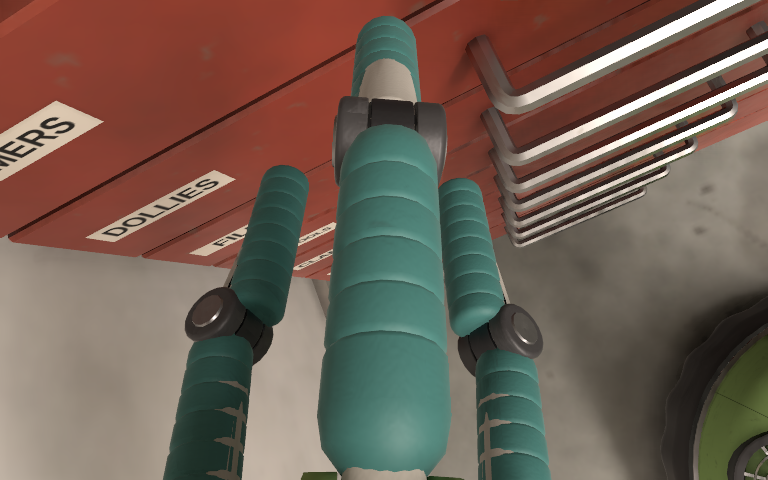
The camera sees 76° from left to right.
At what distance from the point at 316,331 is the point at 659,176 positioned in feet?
2.24

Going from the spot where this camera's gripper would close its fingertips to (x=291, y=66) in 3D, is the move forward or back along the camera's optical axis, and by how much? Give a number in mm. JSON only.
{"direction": "forward", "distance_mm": 68}

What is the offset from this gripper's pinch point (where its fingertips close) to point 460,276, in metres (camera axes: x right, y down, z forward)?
(0.021, 0.026, -0.008)

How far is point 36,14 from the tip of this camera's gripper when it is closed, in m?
0.10

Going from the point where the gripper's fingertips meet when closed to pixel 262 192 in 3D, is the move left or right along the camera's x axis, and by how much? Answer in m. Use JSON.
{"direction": "left", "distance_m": 0.031}

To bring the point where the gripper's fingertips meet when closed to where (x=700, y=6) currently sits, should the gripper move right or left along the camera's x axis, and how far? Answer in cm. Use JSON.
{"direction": "right", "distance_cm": 13.3}

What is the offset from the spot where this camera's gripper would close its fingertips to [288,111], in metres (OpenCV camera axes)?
(-0.042, -0.042, 0.098)

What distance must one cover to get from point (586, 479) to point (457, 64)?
0.93m

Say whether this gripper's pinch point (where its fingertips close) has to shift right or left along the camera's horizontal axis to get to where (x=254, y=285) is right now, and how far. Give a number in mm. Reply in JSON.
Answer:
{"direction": "left", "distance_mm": 27}

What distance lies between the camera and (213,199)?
0.939ft

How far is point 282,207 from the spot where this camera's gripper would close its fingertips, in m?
0.03

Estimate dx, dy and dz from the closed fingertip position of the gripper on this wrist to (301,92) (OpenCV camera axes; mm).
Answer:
(-34, -47, 88)

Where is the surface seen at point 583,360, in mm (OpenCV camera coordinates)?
(382, 231, 948)

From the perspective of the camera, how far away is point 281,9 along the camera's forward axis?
0.17 m

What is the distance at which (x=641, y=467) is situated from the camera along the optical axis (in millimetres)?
901

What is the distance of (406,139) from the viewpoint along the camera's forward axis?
0.07 meters

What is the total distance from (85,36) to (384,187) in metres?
0.14

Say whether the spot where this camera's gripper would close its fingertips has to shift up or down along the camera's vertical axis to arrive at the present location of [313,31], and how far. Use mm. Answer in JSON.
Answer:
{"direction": "up", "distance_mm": 60}

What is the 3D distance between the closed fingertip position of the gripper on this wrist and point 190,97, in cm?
10.3

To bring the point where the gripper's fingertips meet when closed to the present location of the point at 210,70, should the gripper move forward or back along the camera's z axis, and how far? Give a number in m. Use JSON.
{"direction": "forward", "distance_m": 0.052}
